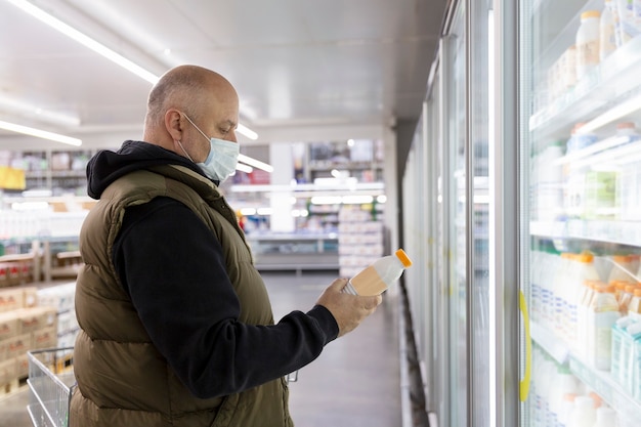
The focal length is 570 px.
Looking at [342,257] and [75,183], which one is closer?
[342,257]

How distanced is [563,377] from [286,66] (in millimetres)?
6668

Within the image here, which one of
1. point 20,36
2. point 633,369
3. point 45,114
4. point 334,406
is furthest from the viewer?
point 45,114

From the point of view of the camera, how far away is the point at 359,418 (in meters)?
4.36

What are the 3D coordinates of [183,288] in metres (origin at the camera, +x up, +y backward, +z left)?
(-0.15, -1.16, 0.28)

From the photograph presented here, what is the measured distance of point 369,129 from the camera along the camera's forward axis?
1305 cm

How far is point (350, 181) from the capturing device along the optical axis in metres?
15.2

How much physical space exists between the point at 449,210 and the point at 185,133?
160 cm

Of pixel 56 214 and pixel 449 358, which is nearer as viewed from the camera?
pixel 449 358

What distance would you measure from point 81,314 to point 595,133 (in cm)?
139

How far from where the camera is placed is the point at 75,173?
48.5 feet

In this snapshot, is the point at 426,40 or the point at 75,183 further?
the point at 75,183

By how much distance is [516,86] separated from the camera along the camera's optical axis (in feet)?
4.09

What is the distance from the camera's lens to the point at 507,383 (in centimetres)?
126

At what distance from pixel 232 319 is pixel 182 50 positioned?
6361 mm

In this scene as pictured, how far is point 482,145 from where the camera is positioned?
161 cm

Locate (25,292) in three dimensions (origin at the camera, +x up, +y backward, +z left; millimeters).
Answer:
(-782, -5652, 2928)

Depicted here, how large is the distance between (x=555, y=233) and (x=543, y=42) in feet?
1.83

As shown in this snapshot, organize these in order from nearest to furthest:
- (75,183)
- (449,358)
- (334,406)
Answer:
(449,358)
(334,406)
(75,183)

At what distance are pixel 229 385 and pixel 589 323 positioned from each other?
91cm

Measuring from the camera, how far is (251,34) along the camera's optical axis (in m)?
6.32

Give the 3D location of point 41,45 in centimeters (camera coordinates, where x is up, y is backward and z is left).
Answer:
(191, -649, 318)

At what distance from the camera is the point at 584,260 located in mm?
1622
